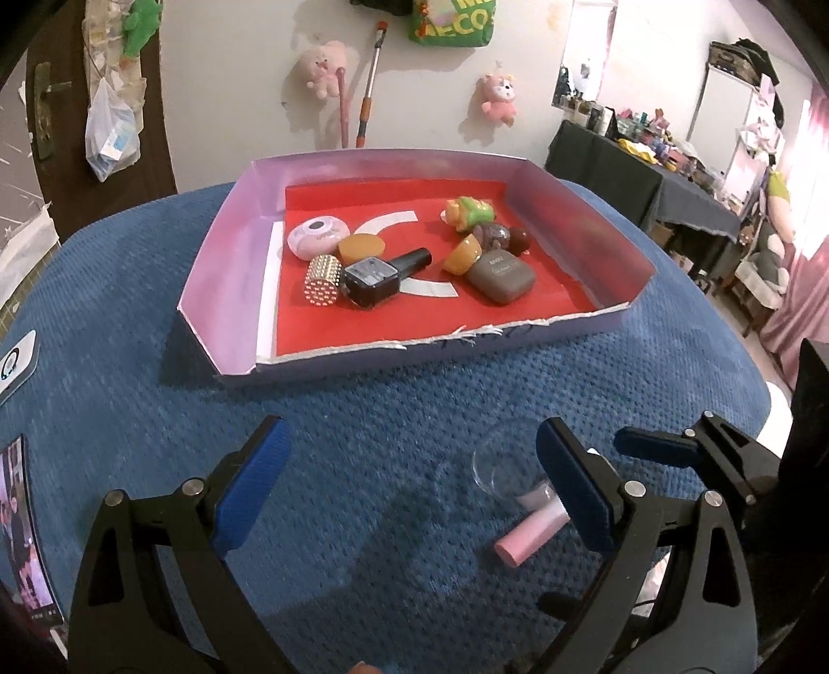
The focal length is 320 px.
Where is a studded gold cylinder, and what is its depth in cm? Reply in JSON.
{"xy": [324, 270], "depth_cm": 21.5}
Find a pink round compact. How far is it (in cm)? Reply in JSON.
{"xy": [315, 237], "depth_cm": 24.4}
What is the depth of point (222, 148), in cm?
101.3
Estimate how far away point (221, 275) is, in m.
0.18
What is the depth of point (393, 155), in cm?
29.7
